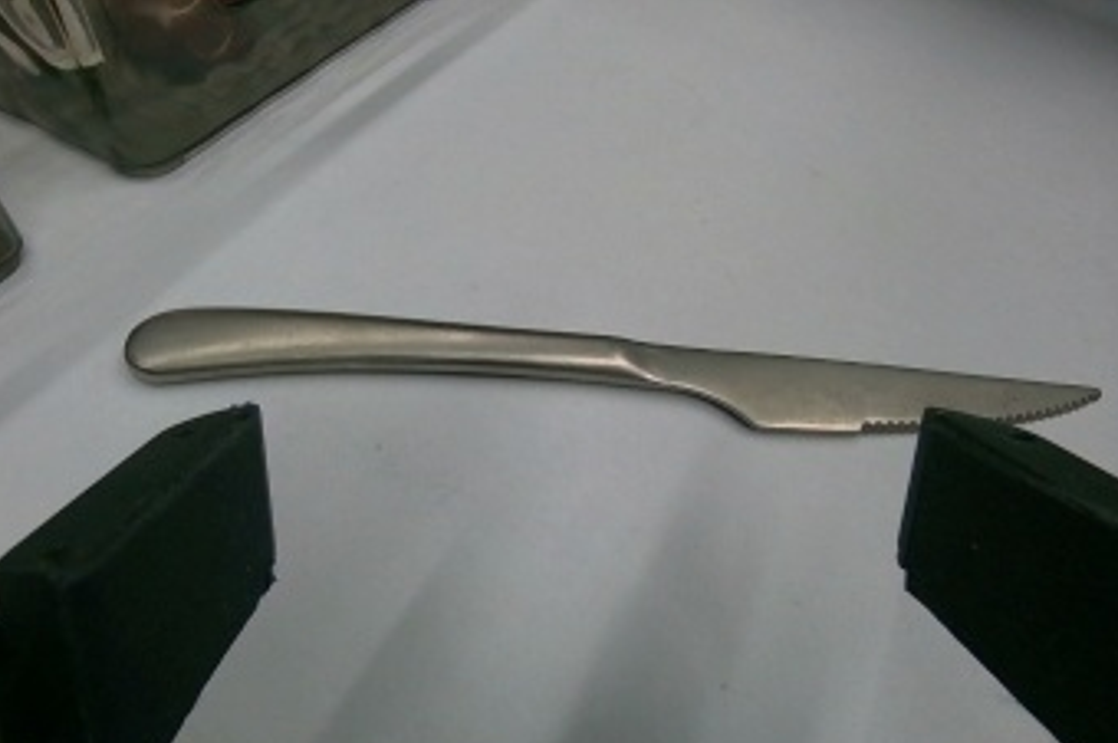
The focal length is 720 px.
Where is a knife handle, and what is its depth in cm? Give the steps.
Location: (195, 343)
Opposite edges: (126, 346), (639, 349)
Size in pixels = sqrt((639 - 126)^2 + (349 - 346)^2) = 513 px
Real size: about 11.3 cm
Distance = focal length * real size / size in pixels = 720 * 11.3 / 513 = 15.9 cm
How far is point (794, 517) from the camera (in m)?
0.15
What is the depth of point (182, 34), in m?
0.17
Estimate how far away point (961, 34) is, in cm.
29.5
